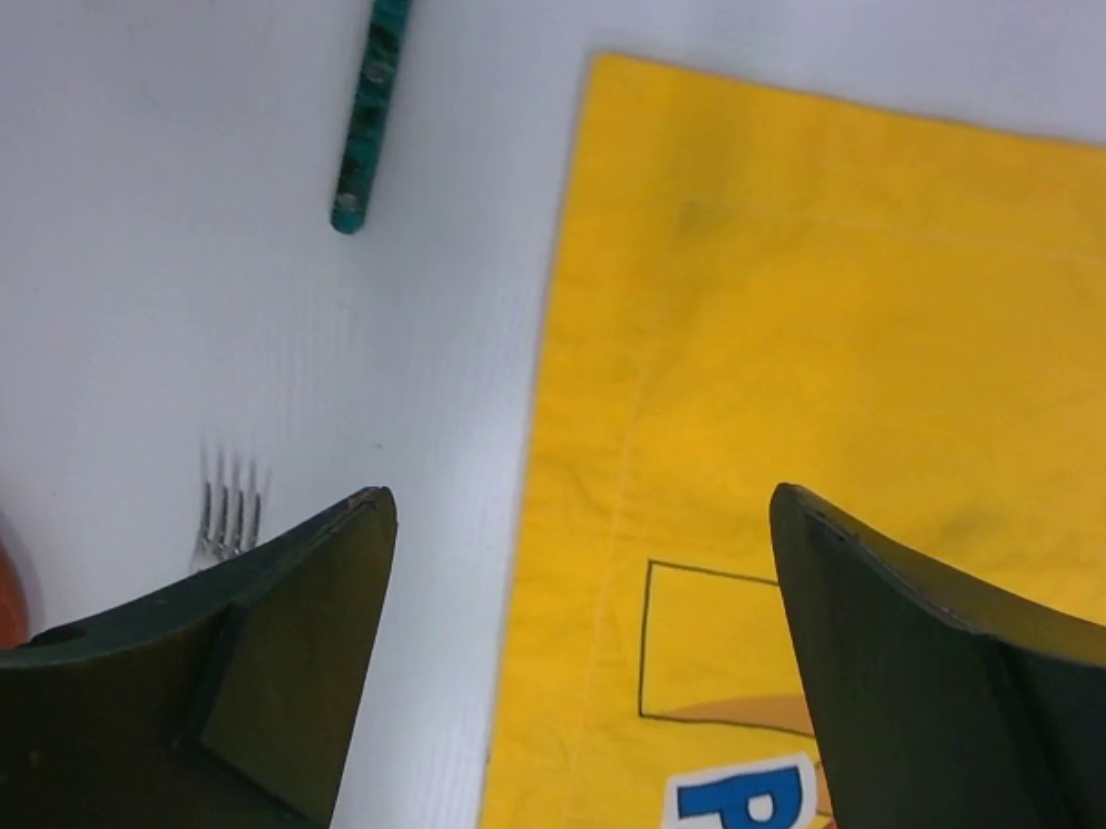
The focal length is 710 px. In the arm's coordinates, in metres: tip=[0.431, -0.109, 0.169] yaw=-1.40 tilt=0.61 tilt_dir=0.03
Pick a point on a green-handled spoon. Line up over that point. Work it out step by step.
Green-handled spoon: pixel (370, 102)
Going straight down, the gripper lands at: (551, 366)
Gap right in the image ≈ -0.062 m
Gap up in the image ≈ 0.098 m
Image right, in the arm's axes = (cos(yaw), sin(yaw)) = (cos(-1.40), sin(-1.40)) = (0.170, -0.985)
Image up, in the arm's axes = (-sin(yaw), cos(yaw)) = (0.985, 0.170)
Move = gap right * image right + gap up * image up = -0.062 * (0.170, -0.985) + 0.098 * (0.985, 0.170) = (0.086, 0.078) m
Goal = tip + move = (0.431, -0.109) + (0.086, 0.078) = (0.517, -0.031) m
Distance to move = sqrt(0.086^2 + 0.078^2) = 0.116 m
Lined up before the move (within 0.02 m)? 0.116 >= 0.02, so no
